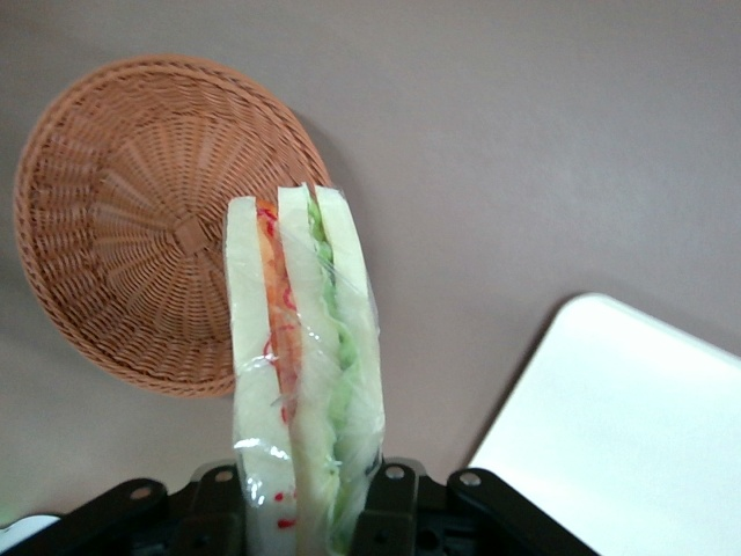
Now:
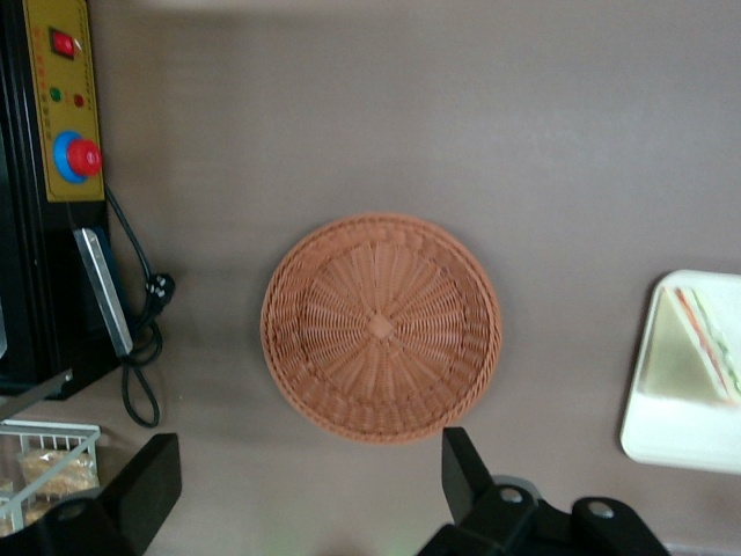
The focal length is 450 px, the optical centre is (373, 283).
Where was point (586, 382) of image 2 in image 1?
[435, 400]
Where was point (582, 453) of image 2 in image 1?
hidden
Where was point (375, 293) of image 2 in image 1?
[198, 188]
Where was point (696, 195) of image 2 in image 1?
[650, 202]
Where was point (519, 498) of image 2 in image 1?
on the gripper
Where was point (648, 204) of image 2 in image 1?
[587, 193]
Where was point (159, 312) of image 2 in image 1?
out of view
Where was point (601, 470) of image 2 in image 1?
hidden
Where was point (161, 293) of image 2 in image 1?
out of view
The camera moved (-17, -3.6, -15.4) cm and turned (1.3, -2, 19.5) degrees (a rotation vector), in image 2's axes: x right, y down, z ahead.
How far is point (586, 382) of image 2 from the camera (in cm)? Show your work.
Match in image 1: (435, 400)
Lens distortion: small
Corrected for the turn = (435, 400) rotated by (-1.3, 2, -19.5) degrees = (489, 381)
Parallax in x = 489 − 586 = -97 px
Pixels from centre = 489 − 373 = 116 px
Depth = (focal length × move right − pixels from centre × move ahead) / parallax = (450 × (-17) − 116 × (-15.4)) / (-97) = (-7650 − (-1786.4)) / (-97) = -5863.6 / (-97) = 60.4 cm
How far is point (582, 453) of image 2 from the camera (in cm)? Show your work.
Match in image 1: hidden, so can't triangulate
Depth by eye ≈ 62.2 cm
